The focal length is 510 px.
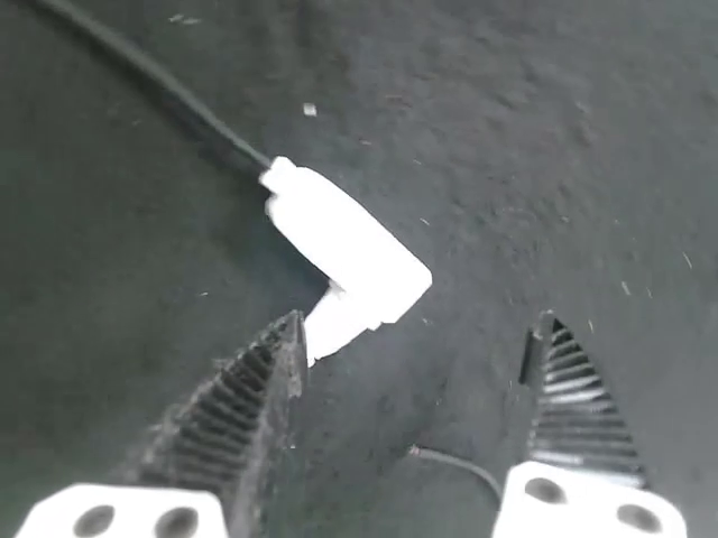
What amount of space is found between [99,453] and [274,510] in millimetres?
66

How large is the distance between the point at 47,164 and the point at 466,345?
0.507 ft

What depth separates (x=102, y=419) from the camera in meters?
0.156

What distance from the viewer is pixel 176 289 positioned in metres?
0.155

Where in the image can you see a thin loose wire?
(462, 464)

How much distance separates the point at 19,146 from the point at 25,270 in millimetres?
33

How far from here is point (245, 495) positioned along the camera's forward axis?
0.270 feet

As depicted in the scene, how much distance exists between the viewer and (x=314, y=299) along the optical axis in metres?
0.173

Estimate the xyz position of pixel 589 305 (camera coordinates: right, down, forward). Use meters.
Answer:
(0.103, 0.019, 0.223)

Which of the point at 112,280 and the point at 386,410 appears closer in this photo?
the point at 112,280

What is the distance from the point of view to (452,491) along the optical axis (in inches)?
8.68

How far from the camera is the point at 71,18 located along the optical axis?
0.423ft

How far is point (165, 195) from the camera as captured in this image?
0.484 ft

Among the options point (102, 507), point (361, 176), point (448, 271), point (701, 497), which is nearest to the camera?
point (102, 507)

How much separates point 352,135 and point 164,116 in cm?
5.7

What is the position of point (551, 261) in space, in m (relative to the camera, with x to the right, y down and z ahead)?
(0.081, 0.000, 0.208)

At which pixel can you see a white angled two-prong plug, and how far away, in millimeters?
(349, 263), 149 millimeters

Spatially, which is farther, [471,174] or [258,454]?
[471,174]

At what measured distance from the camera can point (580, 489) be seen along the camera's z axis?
7.6 centimetres
